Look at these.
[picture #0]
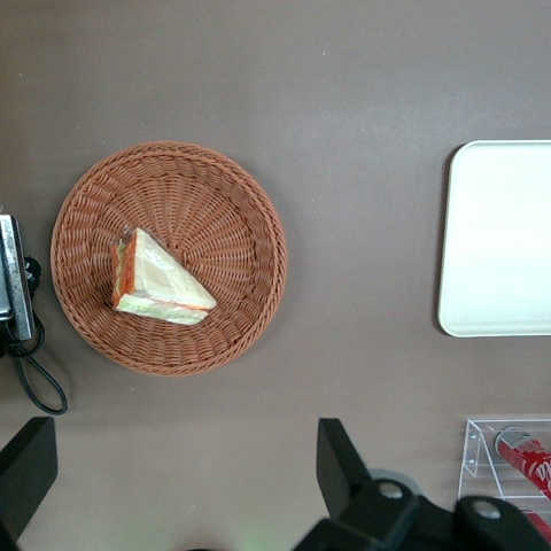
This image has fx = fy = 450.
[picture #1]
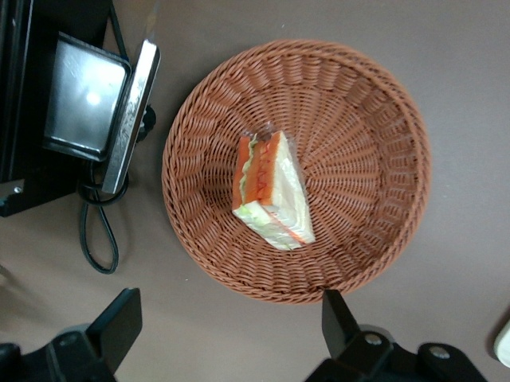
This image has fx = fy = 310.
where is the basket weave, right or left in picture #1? right
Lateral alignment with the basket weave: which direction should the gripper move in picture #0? left
